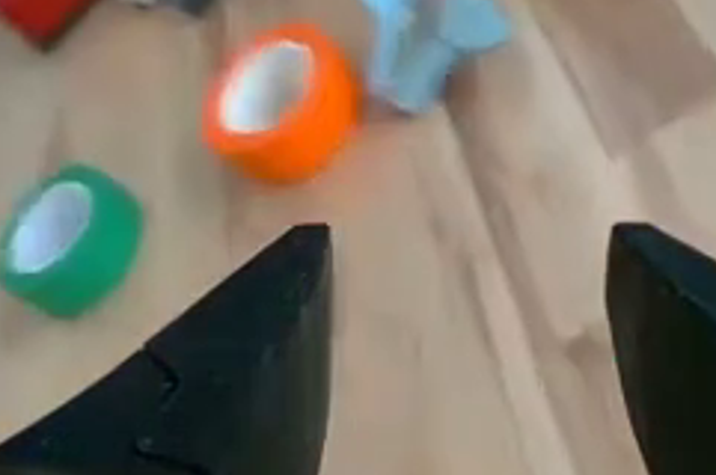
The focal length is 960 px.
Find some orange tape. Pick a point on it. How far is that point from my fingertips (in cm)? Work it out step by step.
Where the fingertips would meet: pixel (485, 258), depth ~ 10.9 cm
Orange tape: pixel (277, 108), depth ~ 38.2 cm
Ahead = object depth - fingertip depth = 38.2 - 10.9 = 27.3 cm
Right of the fingertips ~ -5.6 cm
Down from the fingertips ~ -1.4 cm
Total distance = sqrt(ahead**2 + right**2 + down**2) = sqrt(27.3**2 + (-5.6)**2 + (-1.4)**2) = 27.9 cm
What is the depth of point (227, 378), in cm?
6.8
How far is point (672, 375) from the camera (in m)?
0.086
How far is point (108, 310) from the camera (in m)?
0.387
